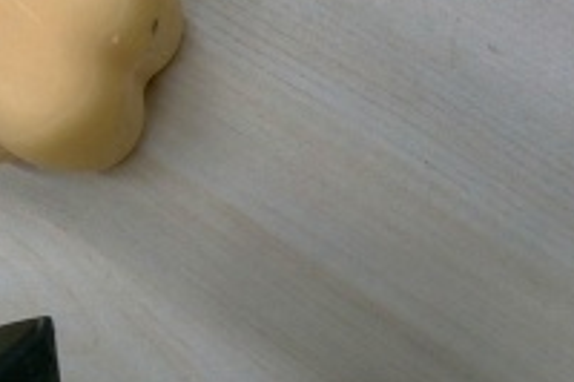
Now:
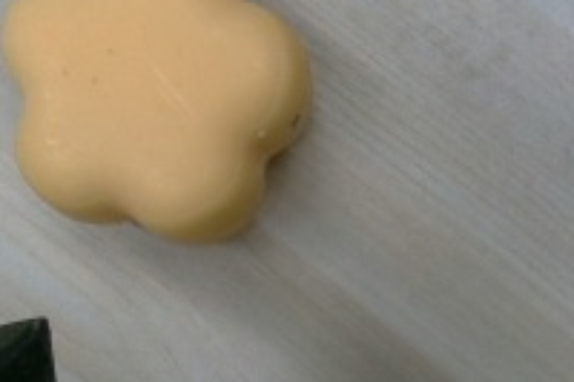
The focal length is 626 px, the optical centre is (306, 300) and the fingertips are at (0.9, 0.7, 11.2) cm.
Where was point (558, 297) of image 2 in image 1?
[459, 193]
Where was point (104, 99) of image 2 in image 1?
out of view
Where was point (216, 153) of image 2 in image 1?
[67, 60]
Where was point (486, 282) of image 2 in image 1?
[384, 186]
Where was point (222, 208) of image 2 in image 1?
[83, 118]
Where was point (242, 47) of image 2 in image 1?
out of view
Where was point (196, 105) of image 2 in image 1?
[41, 13]
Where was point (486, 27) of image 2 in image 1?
out of view
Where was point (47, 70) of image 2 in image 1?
out of view
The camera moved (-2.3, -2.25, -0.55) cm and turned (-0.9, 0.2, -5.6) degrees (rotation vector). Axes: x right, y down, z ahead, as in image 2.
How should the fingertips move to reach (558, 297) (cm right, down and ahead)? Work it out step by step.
In image 1: (459, 193)
Lens distortion: small
Without the rotation = (459, 193) rotated by (0.9, -0.2, 5.6) degrees = (467, 198)
Parallax in y = 198 − 297 = -99 px
Pixels from centre = 198 − 300 = -102 px
Depth = (focal length × move down − pixels from centre × move ahead) / parallax = (626 × (-2.25) − (-102) × (-0.55)) / (-99) = (-1408.5 − 56.1) / (-99) = -1464.6 / (-99) = 14.8 cm
Right of the camera = (x − centre x) × depth / focal length = (558 − 306) × 14.8 / 626 = 6.0 cm
Down from the camera = (y − centre y) × depth / focal length = (297 − 300) × 14.8 / 626 = -0.1 cm
From the fingertips = (right, down, depth) − fingertips = (6.0, -0.1, 14.8) − (0.9, 0.7, 11.2) = (5.1, -0.8, 3.6) cm
Is that point where the fingertips would close? no
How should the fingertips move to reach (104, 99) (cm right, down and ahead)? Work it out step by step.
In image 1: out of view, so can't triangulate
Depth ≈ 12.1 cm
Right of the camera = (x − centre x) × depth / focal length = (104 − 306) × 12.1 / 626 = -3.9 cm
Down from the camera = (y − centre y) × depth / focal length = (99 − 300) × 12.1 / 626 = -3.9 cm
From the fingertips = (right, down, depth) − fingertips = (-3.9, -3.9, 12.1) − (0.9, 0.7, 11.2) = (-4.8, -4.6, 0.9) cm
Is that point where the fingertips would close? no
